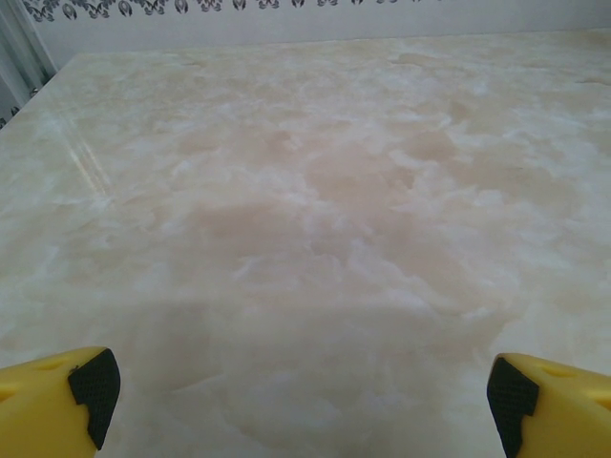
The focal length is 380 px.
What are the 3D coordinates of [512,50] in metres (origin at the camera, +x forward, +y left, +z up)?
(0.366, -0.210, 0.179)

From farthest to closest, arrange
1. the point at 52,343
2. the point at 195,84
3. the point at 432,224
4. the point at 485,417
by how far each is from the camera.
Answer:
the point at 195,84, the point at 432,224, the point at 52,343, the point at 485,417

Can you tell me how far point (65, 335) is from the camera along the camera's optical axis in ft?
0.597

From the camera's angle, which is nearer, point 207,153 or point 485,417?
point 485,417

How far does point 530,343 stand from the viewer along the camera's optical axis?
0.166 meters

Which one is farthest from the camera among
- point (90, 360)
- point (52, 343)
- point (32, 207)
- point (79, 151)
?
point (79, 151)

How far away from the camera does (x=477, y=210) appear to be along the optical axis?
223 mm

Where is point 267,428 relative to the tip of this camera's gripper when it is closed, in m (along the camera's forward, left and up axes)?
(0.055, 0.013, -0.044)

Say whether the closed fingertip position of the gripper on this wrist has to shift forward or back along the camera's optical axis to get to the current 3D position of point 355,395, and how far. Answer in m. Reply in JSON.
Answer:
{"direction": "forward", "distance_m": 0.062}

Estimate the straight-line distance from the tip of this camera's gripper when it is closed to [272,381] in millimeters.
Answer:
75

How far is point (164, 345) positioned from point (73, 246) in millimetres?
96

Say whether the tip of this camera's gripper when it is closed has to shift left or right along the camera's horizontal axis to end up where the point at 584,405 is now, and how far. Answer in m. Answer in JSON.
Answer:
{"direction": "right", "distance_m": 0.049}

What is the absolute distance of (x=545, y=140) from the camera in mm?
266

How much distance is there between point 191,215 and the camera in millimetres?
235

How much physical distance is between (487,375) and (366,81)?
0.269 metres

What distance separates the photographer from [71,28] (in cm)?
40.2

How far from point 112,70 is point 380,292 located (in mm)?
368

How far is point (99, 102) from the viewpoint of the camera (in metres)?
0.343

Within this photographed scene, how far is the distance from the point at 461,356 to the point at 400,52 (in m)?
0.320

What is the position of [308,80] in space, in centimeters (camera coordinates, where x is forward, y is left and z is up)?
(34.7, -0.9, 14.0)

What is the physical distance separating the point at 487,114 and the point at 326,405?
254mm

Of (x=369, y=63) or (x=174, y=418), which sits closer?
(x=174, y=418)

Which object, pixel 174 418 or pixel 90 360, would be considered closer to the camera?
pixel 90 360

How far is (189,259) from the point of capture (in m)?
0.211

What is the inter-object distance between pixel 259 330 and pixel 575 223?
0.612 ft

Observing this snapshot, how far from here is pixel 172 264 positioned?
20.8 cm

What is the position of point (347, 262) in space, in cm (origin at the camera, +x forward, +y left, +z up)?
(20.2, -2.6, -1.7)
